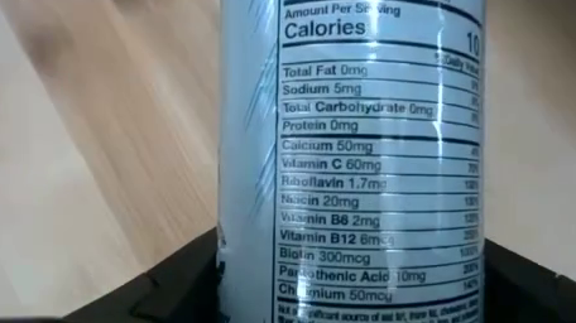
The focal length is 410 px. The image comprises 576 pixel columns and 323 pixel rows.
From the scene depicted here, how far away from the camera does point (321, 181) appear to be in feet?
0.22

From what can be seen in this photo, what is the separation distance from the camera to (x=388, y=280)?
6.5 cm

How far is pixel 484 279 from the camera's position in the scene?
0.08 metres

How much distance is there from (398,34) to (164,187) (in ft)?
0.40

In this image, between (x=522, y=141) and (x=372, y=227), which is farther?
(x=522, y=141)

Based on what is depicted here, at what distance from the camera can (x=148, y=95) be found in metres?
0.18

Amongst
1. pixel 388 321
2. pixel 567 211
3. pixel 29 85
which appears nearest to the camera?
pixel 388 321

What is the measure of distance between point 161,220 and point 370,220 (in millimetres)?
115

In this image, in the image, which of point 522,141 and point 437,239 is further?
point 522,141

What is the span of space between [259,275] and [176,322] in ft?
0.05

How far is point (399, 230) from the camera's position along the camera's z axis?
66 mm

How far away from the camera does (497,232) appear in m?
0.15

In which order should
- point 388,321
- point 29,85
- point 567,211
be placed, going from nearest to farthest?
point 388,321
point 567,211
point 29,85

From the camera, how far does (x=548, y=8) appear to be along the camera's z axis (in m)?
0.18

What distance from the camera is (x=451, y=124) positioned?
7.0 centimetres

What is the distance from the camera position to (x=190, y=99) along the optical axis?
17.6 centimetres

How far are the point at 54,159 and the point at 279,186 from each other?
0.455 feet

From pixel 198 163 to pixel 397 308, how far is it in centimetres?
11.8

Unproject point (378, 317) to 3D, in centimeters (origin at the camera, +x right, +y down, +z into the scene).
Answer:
(1.5, 2.5, 6.5)

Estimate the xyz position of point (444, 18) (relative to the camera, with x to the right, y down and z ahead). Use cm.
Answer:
(2.7, -2.5, 7.2)

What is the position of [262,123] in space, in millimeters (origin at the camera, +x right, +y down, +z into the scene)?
(-4, -7, 72)

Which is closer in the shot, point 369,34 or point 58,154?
point 369,34
